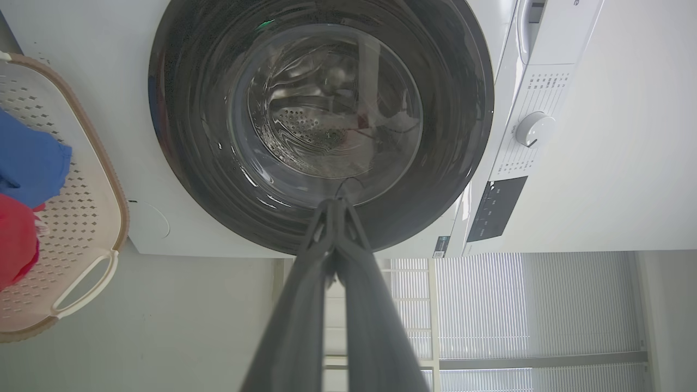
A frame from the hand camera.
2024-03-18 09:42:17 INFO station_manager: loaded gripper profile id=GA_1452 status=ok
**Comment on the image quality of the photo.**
Hazy and slightly soft, with low contrast

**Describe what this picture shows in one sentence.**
A gripper reaches toward the round door of a white front-loading washing machine, with a basket holding blue and red fabric beside it, all seen sideways.

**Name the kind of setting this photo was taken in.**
Indoors, in a laundry area

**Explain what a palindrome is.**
A palindrome is a word or phrase that reads the same forwards and backwards, such as "level".

**Report the depth value at pixel x=130, y=285. Measure in millimeters. Tell me briefly.**
Pixel x=130, y=285 appears at a camera distance of 615 millimeters.

**What's the distance from my viewpoint to pixel x=190, y=296 (millimeters)? Answer in a sentence.**
The estimated depth of pixel x=190, y=296 from the camera is 852 millimeters.

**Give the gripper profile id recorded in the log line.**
GA_1452

**Estimate depth: pixel x=220, y=29. Measure in millimeters. Tell me briefly.**
The image puts pixel x=220, y=29 at a depth of 322 millimeters.

